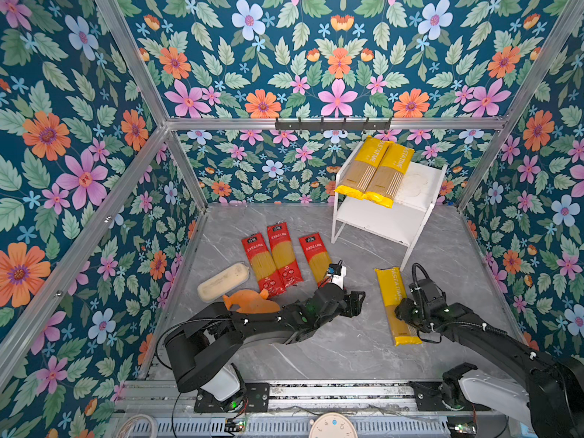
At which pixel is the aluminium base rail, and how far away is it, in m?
(292, 395), 0.771 m
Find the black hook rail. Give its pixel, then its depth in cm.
(322, 126), 92.7 cm
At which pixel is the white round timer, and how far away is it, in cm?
(333, 424), 69.5 cm
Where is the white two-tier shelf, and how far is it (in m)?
(413, 205), 0.775 m
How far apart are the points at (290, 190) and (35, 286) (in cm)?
85.1
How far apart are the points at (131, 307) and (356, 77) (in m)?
1.00
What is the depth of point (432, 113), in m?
0.93
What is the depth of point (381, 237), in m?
0.93
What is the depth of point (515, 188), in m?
0.94
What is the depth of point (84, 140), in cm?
65.6
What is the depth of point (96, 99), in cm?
68.6
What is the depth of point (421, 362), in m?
0.82
